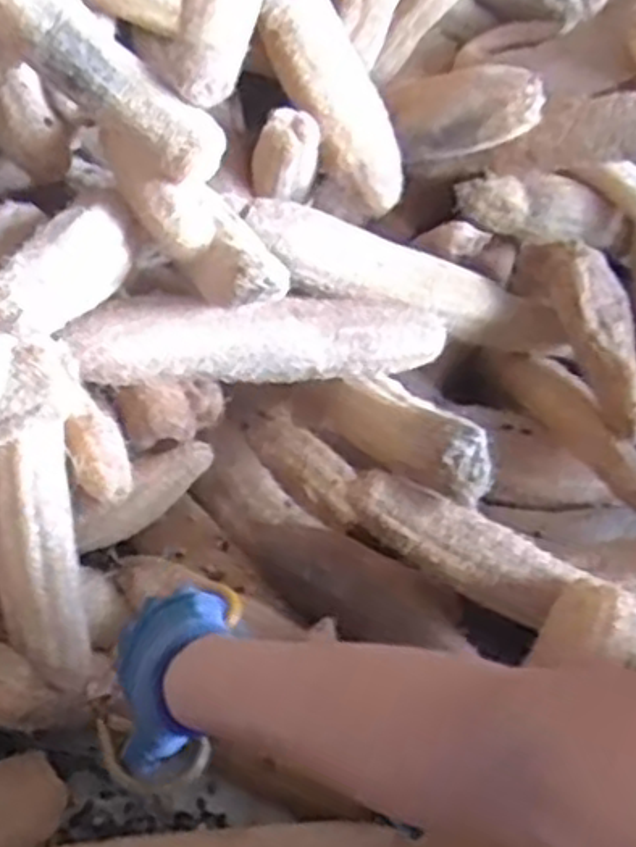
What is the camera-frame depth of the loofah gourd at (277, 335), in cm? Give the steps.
Opposite edges: (66, 343), (447, 333)
True size across the line of sight: about 32.6 cm
Size in the image = sqrt((447 - 66)^2 + (343 - 333)^2) = 381 px
Focal length: about 930 px
Depth = focal length * true size / size in the image = 930 * 32.6 / 381 = 79.6 cm
